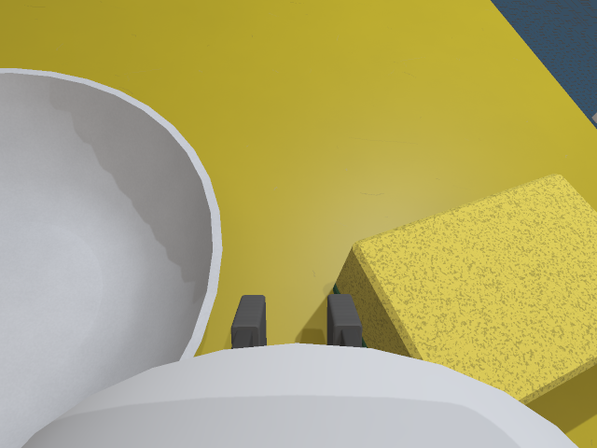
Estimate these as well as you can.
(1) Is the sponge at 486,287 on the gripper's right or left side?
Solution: Should be right.
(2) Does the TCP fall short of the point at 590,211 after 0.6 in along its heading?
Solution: yes
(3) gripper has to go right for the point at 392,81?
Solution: yes
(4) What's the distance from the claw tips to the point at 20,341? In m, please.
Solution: 0.100 m, roughly.
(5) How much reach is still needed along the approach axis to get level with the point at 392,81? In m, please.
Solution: Around 0.141 m forward.
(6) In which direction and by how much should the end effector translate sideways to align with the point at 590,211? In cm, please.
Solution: My estimate is 11.6 cm to the right.
